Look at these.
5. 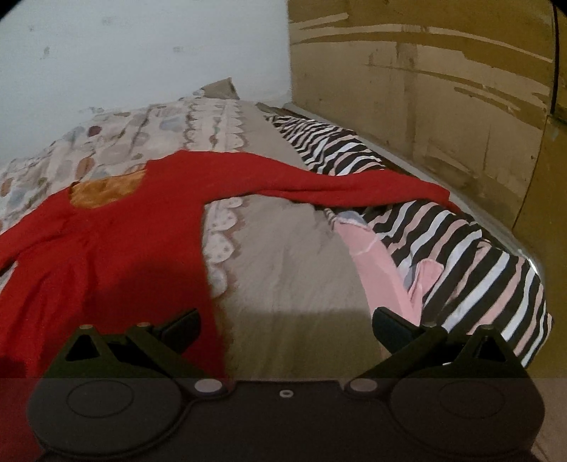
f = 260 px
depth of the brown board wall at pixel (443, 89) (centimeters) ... 46.3
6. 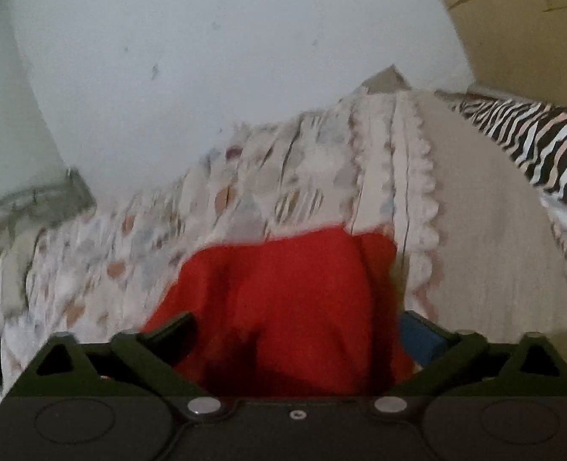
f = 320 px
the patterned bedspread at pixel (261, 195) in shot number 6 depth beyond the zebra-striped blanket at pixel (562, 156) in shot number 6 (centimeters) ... 25.3
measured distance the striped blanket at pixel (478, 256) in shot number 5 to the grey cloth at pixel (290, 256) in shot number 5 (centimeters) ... 21.9
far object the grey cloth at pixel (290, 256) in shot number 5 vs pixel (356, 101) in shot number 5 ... pixel (356, 101) in shot number 5
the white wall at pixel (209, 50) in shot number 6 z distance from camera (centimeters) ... 131.5
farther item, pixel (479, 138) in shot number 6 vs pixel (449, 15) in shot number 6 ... pixel (449, 15) in shot number 6
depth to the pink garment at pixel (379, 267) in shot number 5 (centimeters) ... 28.7
